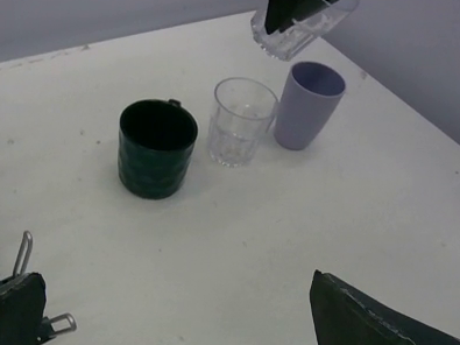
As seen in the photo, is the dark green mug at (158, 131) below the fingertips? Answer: no
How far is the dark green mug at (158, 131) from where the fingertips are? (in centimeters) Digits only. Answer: 43.7
